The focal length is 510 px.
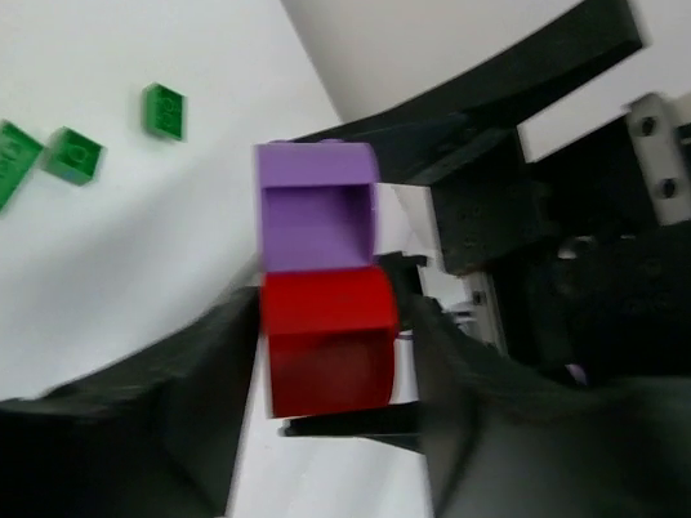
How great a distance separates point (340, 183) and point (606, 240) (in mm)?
95

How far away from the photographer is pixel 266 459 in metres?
0.507

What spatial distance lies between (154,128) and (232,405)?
15.44 inches

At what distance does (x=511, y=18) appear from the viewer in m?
0.638

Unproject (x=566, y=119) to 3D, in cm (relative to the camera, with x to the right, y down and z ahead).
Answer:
(30.3, -19.2, 68.1)

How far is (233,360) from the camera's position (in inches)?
4.66

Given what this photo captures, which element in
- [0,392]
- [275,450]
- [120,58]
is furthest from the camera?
[275,450]

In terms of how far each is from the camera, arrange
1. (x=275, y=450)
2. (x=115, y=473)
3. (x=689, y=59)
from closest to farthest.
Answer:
(x=115, y=473)
(x=275, y=450)
(x=689, y=59)

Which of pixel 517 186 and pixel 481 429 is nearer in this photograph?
pixel 481 429

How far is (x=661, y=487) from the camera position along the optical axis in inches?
1.33

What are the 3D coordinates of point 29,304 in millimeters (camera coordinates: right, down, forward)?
(-221, 32, 355)

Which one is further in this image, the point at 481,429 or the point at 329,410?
the point at 329,410

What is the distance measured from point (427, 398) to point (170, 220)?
0.407m

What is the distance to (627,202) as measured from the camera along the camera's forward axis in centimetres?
16.3

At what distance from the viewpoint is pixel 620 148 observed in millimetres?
164

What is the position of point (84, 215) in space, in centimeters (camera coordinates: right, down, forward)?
(-20.7, -3.4, 40.1)

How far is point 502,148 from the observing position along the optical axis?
0.184 m

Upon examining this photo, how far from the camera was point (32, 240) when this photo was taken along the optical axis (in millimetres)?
365

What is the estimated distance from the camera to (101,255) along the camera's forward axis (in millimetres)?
406

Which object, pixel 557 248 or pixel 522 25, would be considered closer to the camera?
pixel 557 248

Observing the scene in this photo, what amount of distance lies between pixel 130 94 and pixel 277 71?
0.245 meters

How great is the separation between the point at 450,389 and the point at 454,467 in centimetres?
1.2

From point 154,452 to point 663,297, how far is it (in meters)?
0.133
